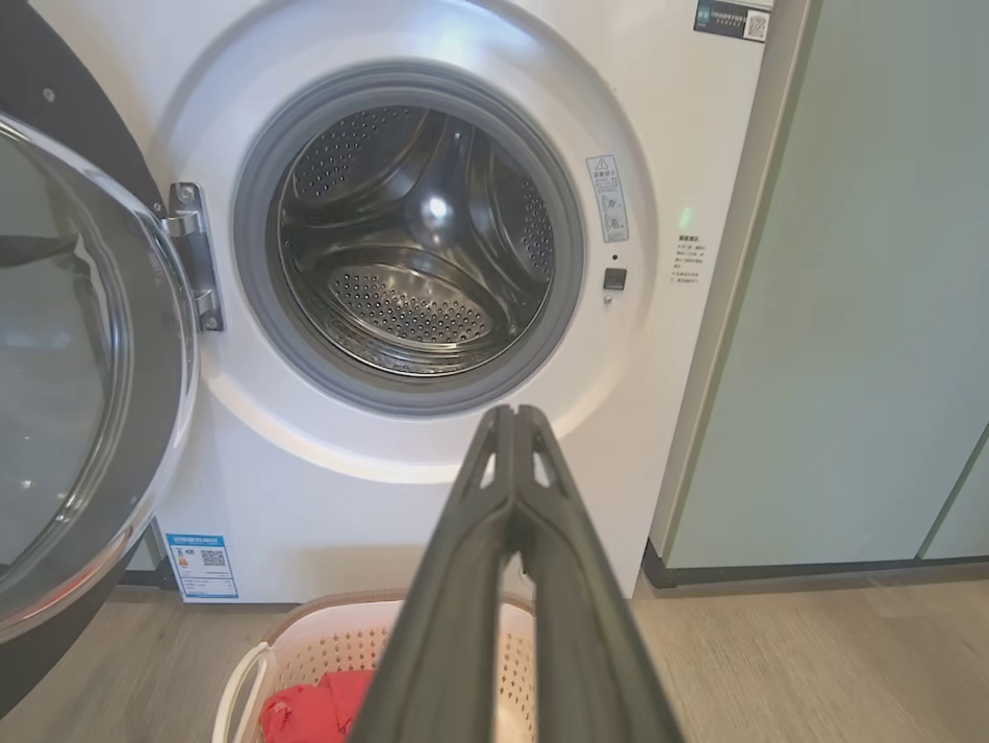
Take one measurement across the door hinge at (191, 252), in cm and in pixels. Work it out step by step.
Physical size ≈ 13.9 cm
Edge pixels: (177, 182), (208, 330)
Apparent size = √((208 - 177)² + (330 - 182)²) = 151 px
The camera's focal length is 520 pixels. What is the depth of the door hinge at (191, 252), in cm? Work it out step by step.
Distance = focal length × physical size / apparent size = 520 × 13.9 / 151 = 47.9 cm
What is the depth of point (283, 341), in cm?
52.2
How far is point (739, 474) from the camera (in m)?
0.643
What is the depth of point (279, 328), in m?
0.516
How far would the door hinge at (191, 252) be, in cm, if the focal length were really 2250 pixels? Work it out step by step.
Distance = focal length × physical size / apparent size = 2250 × 13.9 / 151 = 207.1 cm
